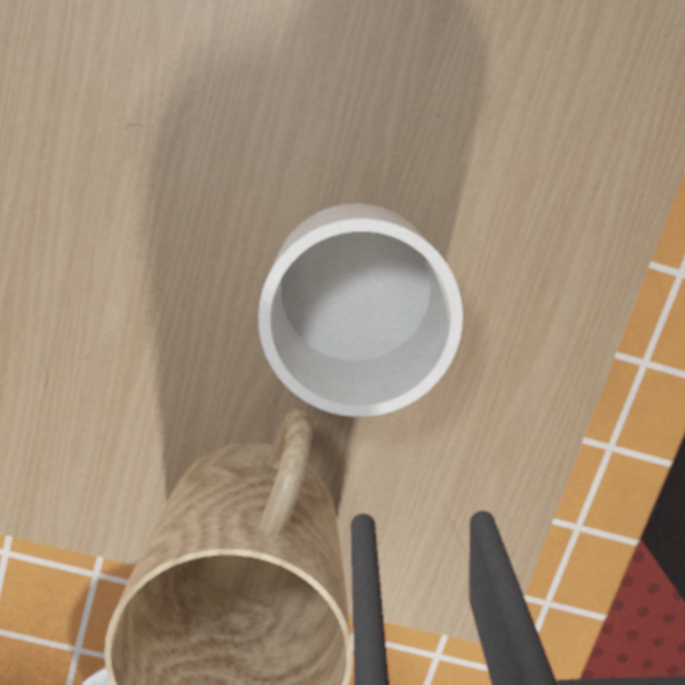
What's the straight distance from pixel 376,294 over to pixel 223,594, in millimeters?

169

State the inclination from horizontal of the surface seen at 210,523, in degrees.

88

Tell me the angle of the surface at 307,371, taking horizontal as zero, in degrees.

88

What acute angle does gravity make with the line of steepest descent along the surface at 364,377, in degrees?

2

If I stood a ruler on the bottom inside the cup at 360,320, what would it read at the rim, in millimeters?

57

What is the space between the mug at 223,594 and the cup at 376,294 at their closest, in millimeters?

6

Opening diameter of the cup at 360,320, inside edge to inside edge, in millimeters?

71

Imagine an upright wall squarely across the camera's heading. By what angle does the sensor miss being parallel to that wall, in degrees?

74

